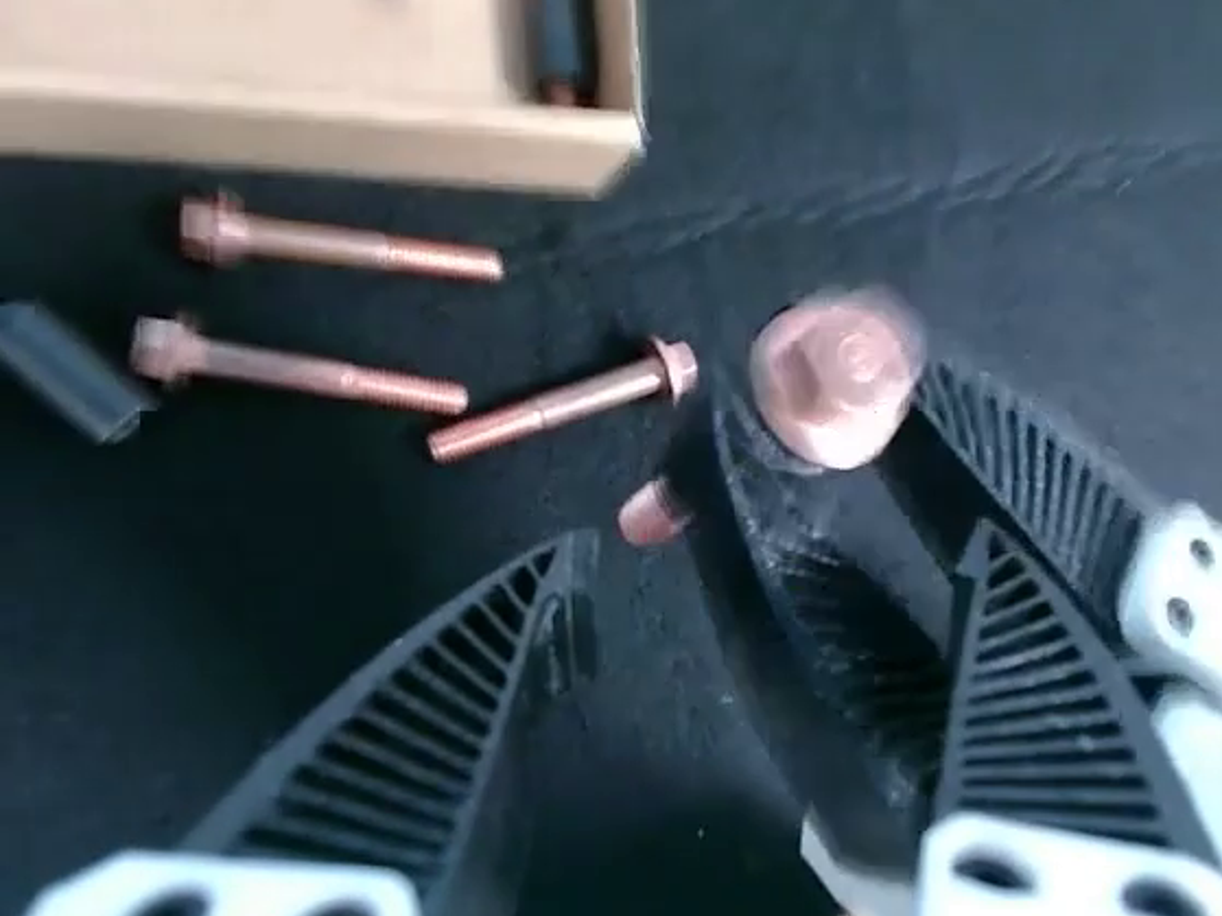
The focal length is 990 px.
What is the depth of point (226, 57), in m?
0.242
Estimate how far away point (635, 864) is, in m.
0.261
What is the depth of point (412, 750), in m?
0.093
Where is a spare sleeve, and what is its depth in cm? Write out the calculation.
Pixel: (64, 368)
Endpoints: (41, 403), (87, 344)
Apparent span = √((87 − 41)² + (403 − 344)²) = 75 px
Actual span ≈ 1.7 cm
Depth = focal length × actual span ÷ apparent span = 990 × 1.7 ÷ 75 = 22.4 cm
